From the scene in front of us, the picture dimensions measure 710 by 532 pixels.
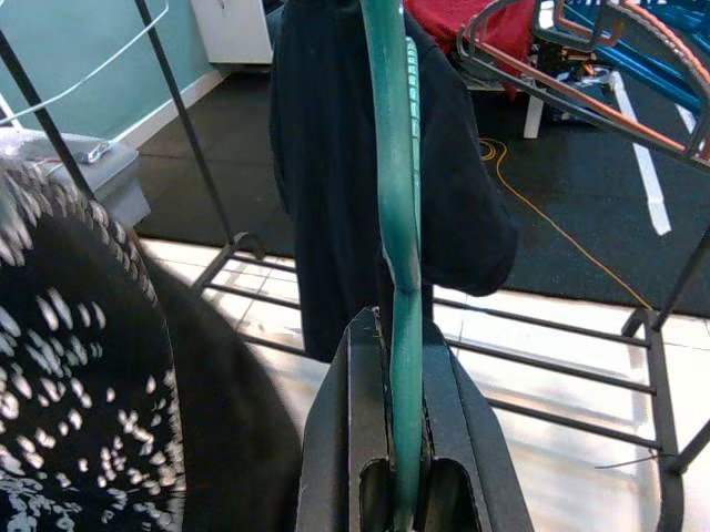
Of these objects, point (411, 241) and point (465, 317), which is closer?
point (411, 241)

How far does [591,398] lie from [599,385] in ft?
0.126

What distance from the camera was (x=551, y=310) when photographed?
110.0cm

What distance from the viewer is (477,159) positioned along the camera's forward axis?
390 mm

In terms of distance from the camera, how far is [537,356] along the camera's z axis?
100.0cm

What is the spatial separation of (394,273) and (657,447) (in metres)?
0.920

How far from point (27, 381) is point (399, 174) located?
0.157 m

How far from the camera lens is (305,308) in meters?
0.673

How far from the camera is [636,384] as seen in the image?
0.860 m

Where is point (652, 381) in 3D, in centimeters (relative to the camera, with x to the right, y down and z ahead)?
(55.9, 22.8, 83.9)

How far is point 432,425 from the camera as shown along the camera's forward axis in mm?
69

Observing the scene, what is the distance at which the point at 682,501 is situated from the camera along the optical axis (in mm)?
722

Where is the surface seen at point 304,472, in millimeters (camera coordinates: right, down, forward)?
(-8, 32, 68)

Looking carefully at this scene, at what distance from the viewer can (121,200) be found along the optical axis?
3.866 feet

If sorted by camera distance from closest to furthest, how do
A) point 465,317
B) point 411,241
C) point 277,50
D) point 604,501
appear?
point 411,241 → point 277,50 → point 604,501 → point 465,317

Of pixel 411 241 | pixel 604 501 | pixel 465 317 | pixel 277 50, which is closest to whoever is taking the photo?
pixel 411 241

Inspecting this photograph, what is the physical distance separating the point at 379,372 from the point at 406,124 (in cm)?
4.2

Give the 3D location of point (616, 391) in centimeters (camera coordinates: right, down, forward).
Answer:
(53.7, 27.1, 92.0)

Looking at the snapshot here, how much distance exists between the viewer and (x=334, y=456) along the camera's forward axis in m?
0.068

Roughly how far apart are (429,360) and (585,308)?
3.803ft

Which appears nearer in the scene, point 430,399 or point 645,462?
point 430,399
